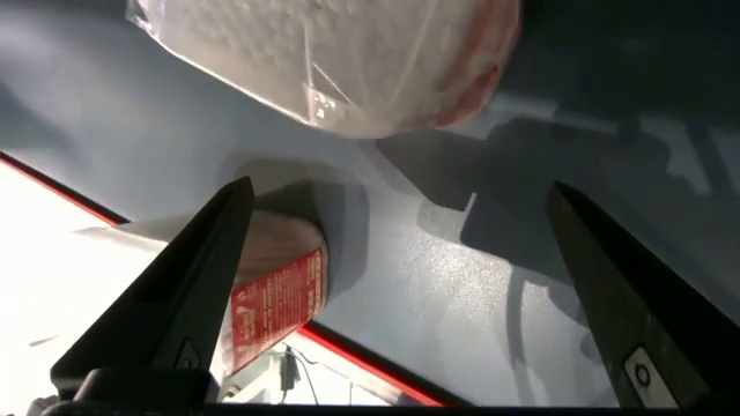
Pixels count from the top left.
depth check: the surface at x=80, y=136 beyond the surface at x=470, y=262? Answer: yes
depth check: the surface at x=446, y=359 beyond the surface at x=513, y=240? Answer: yes
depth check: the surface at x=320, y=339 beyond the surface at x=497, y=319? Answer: yes
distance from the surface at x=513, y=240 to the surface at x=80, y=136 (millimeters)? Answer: Roughly 295 millimetres in a straight line.
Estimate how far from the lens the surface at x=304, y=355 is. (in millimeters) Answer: That's 211 millimetres.
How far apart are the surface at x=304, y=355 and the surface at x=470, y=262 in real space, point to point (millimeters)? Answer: It's about 109 millimetres.
